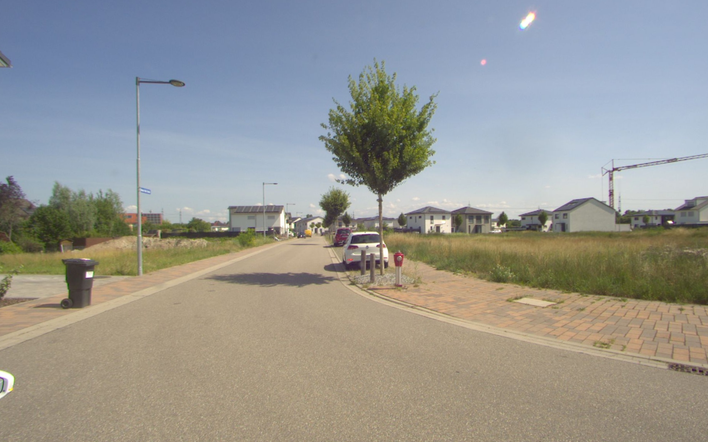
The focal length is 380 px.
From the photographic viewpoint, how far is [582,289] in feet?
28.9

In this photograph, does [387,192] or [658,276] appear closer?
[658,276]

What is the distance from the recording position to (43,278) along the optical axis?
443 inches

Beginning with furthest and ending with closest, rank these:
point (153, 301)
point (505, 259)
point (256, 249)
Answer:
point (256, 249), point (505, 259), point (153, 301)

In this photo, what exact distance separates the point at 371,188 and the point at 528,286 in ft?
17.0

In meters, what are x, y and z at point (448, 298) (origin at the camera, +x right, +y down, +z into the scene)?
(2.17, 1.73, 8.71)

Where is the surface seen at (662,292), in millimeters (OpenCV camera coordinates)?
(6238, 1396, 7730)

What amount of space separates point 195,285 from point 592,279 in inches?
405

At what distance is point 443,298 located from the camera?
872 cm

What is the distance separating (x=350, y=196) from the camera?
41603 mm

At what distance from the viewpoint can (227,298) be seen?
8676 millimetres

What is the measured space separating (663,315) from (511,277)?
3.78 meters

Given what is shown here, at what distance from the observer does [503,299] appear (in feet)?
27.6

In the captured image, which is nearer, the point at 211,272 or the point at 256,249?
the point at 211,272

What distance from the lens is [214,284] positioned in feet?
35.8

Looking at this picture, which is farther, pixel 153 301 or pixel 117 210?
pixel 117 210

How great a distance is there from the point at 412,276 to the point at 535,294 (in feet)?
14.3

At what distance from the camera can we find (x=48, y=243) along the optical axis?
158 feet

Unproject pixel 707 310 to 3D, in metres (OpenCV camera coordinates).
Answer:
(6.42, 1.55, 6.93)

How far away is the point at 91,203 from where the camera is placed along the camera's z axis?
191 ft

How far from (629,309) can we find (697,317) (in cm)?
94

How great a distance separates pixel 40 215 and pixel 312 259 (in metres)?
47.0

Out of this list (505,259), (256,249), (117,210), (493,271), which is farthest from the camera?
(117,210)
